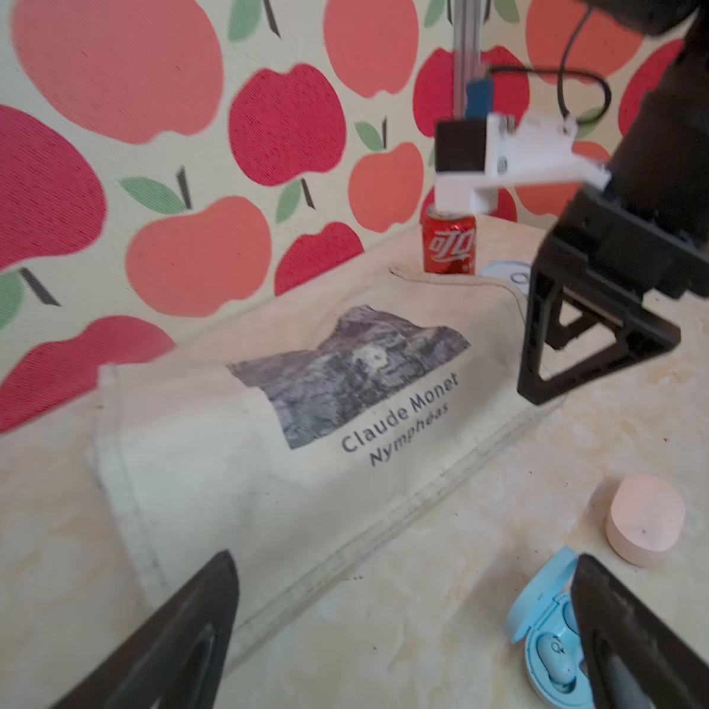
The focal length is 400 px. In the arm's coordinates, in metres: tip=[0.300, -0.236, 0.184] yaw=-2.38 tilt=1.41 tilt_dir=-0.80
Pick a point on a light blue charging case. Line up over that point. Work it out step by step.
Light blue charging case: pixel (539, 614)
Spot straight below the gripper: below the picture
Error right in the picture ≈ 0.067 m
Error up in the picture ≈ 0.050 m
Picture right, in the arm's axes = (cos(yaw), sin(yaw)) = (cos(-2.38), sin(-2.38)) = (-0.724, -0.690)
Picture up, in the arm's axes = (-sin(yaw), cos(yaw)) = (0.690, -0.724)
Move = error right · picture right + error up · picture up = 0.067 · (-0.724, -0.690) + 0.050 · (0.690, -0.724) = (-0.014, -0.082) m
Target = tip + move = (0.300, -0.236) + (-0.014, -0.082) = (0.286, -0.318) m
Distance to move = √((-0.014)² + (-0.082)²) = 0.083 m
Lined up to begin with (within 0.02 m)? 0.083 ≥ 0.02, so no
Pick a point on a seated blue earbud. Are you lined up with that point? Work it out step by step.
Seated blue earbud: pixel (555, 658)
Spot straight below the gripper: below the picture
Error right in the picture ≈ 0.069 m
Error up in the picture ≈ 0.031 m
Picture right, in the arm's axes = (cos(yaw), sin(yaw)) = (cos(-2.38), sin(-2.38)) = (-0.724, -0.690)
Picture up, in the arm's axes = (-sin(yaw), cos(yaw)) = (0.690, -0.724)
Move = error right · picture right + error up · picture up = 0.069 · (-0.724, -0.690) + 0.031 · (0.690, -0.724) = (-0.029, -0.070) m
Target = tip + move = (0.300, -0.236) + (-0.029, -0.070) = (0.271, -0.306) m
Distance to move = √((-0.029)² + (-0.070)²) = 0.076 m
Lined up (within 0.02 m)? 0.076 ≥ 0.02, so no
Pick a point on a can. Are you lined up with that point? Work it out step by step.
Can: pixel (449, 230)
Spot straight below the gripper: below the picture
Error right in the picture ≈ 0.047 m
Error up in the picture ≈ 0.387 m
Picture right, in the arm's axes = (cos(yaw), sin(yaw)) = (cos(-2.38), sin(-2.38)) = (-0.724, -0.690)
Picture up, in the arm's axes = (-sin(yaw), cos(yaw)) = (0.690, -0.724)
Move = error right · picture right + error up · picture up = 0.047 · (-0.724, -0.690) + 0.387 · (0.690, -0.724) = (0.233, -0.313) m
Target = tip + move = (0.300, -0.236) + (0.233, -0.313) = (0.533, -0.549) m
Distance to move = √(0.233² + (-0.313)²) = 0.390 m
Lined up (within 0.02 m)? 0.390 ≥ 0.02, so no
